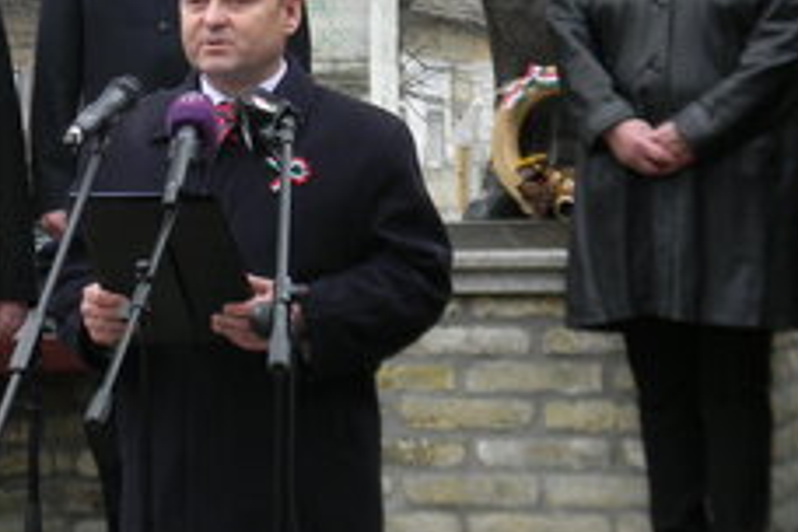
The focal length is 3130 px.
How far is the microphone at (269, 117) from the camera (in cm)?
552.0
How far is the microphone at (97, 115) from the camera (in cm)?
524.6
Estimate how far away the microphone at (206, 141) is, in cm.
516.4
